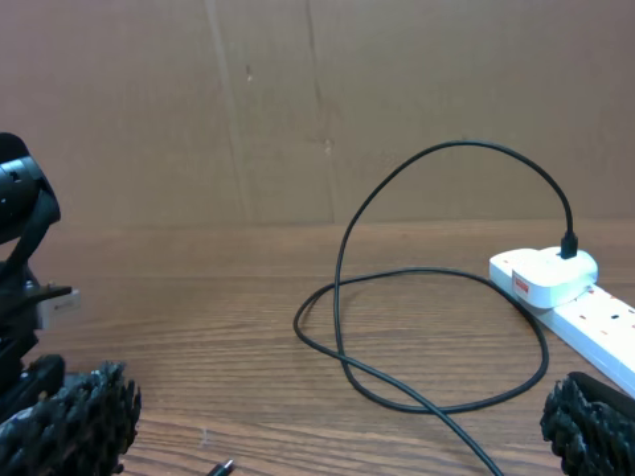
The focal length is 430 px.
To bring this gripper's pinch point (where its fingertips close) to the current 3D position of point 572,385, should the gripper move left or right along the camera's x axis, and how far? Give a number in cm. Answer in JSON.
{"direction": "right", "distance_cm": 4.7}

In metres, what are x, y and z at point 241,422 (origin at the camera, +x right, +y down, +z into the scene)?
(-0.058, 0.143, 0.337)

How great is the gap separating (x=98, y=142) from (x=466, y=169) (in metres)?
0.576

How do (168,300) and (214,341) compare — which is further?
(168,300)

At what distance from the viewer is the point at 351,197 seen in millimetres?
637

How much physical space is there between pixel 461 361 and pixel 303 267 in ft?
0.804

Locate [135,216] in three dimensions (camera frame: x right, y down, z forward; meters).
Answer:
(-0.311, -0.038, 0.763)

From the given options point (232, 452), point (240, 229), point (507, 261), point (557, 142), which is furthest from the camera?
point (240, 229)

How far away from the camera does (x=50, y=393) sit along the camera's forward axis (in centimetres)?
31.1

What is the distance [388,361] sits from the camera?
37.0cm

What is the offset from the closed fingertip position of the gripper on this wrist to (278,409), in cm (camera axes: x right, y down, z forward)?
(-3.8, 10.1, 24.8)

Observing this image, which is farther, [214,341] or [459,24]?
[459,24]

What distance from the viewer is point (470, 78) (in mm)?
522

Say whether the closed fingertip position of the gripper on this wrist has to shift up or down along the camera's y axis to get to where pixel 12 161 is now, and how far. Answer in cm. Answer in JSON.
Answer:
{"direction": "up", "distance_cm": 8.3}

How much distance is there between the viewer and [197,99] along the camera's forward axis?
63.6cm

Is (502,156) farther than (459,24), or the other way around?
(502,156)

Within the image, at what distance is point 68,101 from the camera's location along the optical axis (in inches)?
27.45

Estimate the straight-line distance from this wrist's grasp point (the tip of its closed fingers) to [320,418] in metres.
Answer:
0.254

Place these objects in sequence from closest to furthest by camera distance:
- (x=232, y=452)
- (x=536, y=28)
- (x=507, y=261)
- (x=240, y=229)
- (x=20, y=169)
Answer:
(x=20, y=169), (x=232, y=452), (x=507, y=261), (x=536, y=28), (x=240, y=229)

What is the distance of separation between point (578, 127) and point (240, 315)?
467mm

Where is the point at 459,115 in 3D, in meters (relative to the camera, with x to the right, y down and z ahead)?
(0.185, -0.159, 0.544)

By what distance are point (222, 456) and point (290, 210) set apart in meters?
0.415

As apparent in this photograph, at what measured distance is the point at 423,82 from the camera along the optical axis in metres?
0.539

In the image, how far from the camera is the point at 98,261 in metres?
0.657

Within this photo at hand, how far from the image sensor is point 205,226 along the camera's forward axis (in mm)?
725

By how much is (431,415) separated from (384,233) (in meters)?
0.325

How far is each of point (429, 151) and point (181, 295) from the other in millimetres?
364
